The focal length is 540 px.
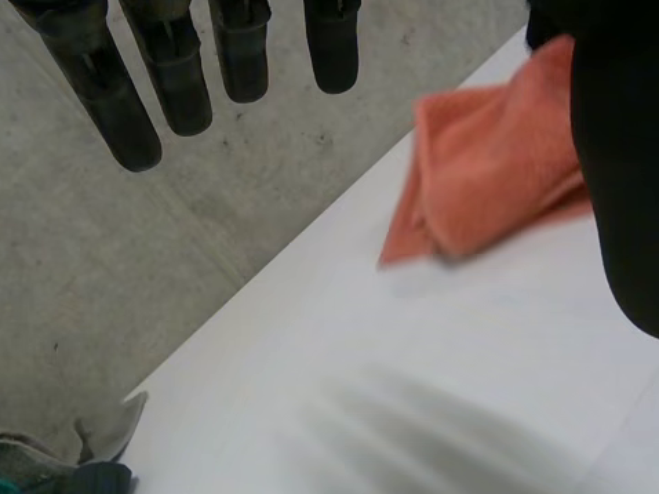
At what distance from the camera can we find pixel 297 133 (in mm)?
737

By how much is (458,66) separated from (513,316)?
2.058 feet

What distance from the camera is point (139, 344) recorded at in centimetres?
65.7

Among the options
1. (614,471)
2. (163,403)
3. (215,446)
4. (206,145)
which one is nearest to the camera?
(614,471)

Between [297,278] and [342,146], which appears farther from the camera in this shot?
[342,146]

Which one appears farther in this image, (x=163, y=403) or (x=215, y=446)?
(x=163, y=403)

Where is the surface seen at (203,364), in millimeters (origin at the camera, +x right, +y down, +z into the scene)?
(-134, 126, 573)

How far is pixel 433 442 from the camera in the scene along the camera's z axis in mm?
277

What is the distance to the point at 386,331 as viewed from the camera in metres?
0.391

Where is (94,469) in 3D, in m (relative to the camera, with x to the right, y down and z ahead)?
(-0.177, 0.168, 0.401)

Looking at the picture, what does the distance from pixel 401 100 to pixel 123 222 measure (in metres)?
0.428

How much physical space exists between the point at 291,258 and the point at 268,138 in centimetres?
16.5

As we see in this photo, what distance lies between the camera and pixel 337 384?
0.377 meters

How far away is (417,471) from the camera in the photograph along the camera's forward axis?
0.269m

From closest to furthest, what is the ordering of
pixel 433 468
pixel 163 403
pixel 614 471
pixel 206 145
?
pixel 614 471 < pixel 433 468 < pixel 163 403 < pixel 206 145

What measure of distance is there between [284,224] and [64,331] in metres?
0.297

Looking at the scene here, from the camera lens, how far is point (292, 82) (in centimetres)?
73.0

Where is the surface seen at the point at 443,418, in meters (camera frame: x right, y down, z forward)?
(0.062, 0.093, 0.287)

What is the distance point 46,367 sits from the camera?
61.3cm

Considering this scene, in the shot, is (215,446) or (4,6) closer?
(215,446)

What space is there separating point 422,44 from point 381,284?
0.501m

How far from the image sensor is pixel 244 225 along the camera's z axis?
0.710m

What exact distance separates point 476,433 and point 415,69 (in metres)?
0.658
